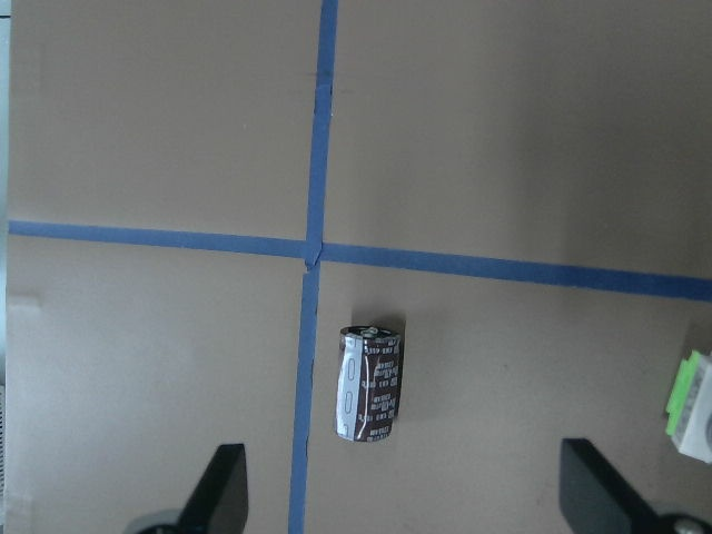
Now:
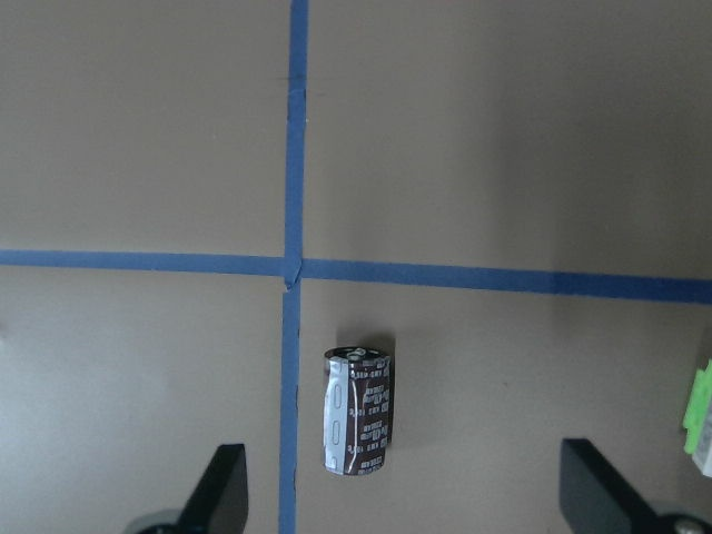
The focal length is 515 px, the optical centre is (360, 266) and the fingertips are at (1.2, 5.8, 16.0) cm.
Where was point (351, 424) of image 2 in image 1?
[362, 395]
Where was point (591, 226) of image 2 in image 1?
[595, 224]
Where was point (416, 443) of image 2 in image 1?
[421, 415]
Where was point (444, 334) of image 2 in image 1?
[452, 317]
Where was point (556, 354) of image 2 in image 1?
[554, 340]
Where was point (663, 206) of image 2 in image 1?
[661, 208]
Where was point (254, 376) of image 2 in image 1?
[273, 349]
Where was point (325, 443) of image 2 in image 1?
[338, 411]
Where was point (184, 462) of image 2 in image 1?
[204, 426]
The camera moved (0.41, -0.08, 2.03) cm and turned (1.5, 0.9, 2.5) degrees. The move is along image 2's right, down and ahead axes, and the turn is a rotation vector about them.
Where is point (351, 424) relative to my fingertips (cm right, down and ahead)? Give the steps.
Match in image 1: (362, 395)
Lens distortion: small
Corrected for the turn = (362, 395) rotated by (-1.5, -0.9, -2.5) degrees = (360, 409)
Shift in y = 409 − 424 = -15 px
Pixels from centre = 409 − 266 = 143 px
Depth = (focal length × move down − pixels from centre × move ahead) / shift = (515 × (-0.08) − 143 × 2.03) / (-15) = (-41.2 − 290.29) / (-15) = -331.49 / (-15) = 22.1 cm
Right of the camera = (x − centre x) × depth / focal length = (351 − 360) × 22.1 / 515 = -0.4 cm
Down from the camera = (y − centre y) × depth / focal length = (424 − 266) × 22.1 / 515 = 6.8 cm
From the fingertips = (right, down, depth) − fingertips = (-0.4, 6.8, 22.1) − (1.2, 5.8, 16.0) = (-1.6, 1.0, 6.1) cm
Is that point where the fingertips would close? no
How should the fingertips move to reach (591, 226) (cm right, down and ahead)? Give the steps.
Match in image 1: (595, 224)
Lens distortion: small
Corrected for the turn = (595, 224) rotated by (-1.5, -0.9, -2.5) degrees = (583, 228)
Shift in x = 583 − 591 = -8 px, too small to triangulate
Estimated depth ≈ 21.5 cm
Right of the camera = (x − centre x) × depth / focal length = (591 − 360) × 21.5 / 515 = 9.6 cm
Down from the camera = (y − centre y) × depth / focal length = (226 − 266) × 21.5 / 515 = -1.7 cm
From the fingertips = (right, down, depth) − fingertips = (9.6, -1.7, 21.5) − (1.2, 5.8, 16.0) = (8.4, -7.5, 5.5) cm
Is that point where the fingertips would close? no
